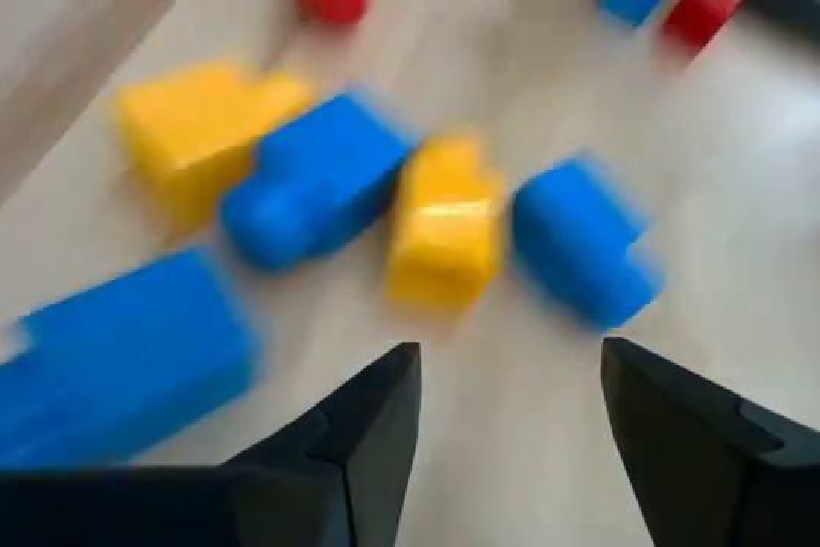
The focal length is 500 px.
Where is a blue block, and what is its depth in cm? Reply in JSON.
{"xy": [137, 359], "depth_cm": 10.3}
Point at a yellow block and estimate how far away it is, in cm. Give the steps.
Pixel: (198, 114)
Edge pixels: (137, 170), (311, 83)
Span in the image = √((311 - 137)² + (170 - 83)²) = 195 px
True span ≈ 5.8 cm
Depth = focal length × true span / span in the image = 500 × 5.8 / 195 = 14.9 cm
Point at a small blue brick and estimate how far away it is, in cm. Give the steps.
Pixel: (579, 225)
Edge pixels: (532, 179), (638, 310)
Span in the image = √((638 - 532)² + (310 - 179)²) = 169 px
True span ≈ 5.8 cm
Depth = focal length × true span / span in the image = 500 × 5.8 / 169 = 17.2 cm
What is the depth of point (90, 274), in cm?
13.6
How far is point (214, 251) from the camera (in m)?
0.151
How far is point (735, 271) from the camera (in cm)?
22.9
